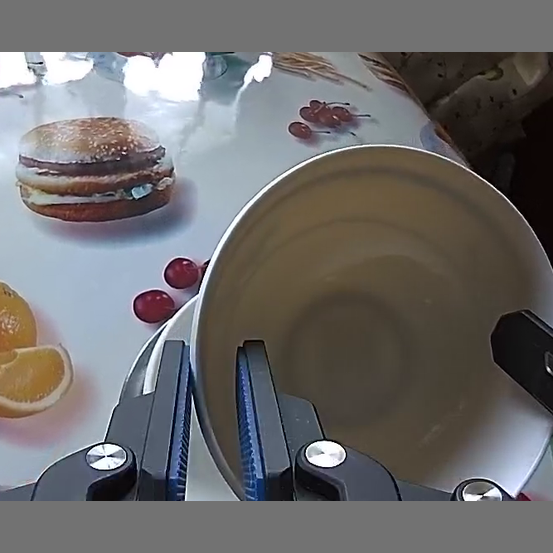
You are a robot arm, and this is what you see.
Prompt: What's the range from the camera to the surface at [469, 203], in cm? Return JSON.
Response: {"answer_cm": 15.3}

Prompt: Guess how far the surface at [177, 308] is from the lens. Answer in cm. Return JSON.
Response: {"answer_cm": 25.2}

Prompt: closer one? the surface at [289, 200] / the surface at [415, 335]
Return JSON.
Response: {"answer": "surface at [289, 200]"}

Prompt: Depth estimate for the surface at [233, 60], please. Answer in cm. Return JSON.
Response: {"answer_cm": 38.4}

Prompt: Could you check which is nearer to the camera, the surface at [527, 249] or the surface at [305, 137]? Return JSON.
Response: {"answer": "surface at [527, 249]"}

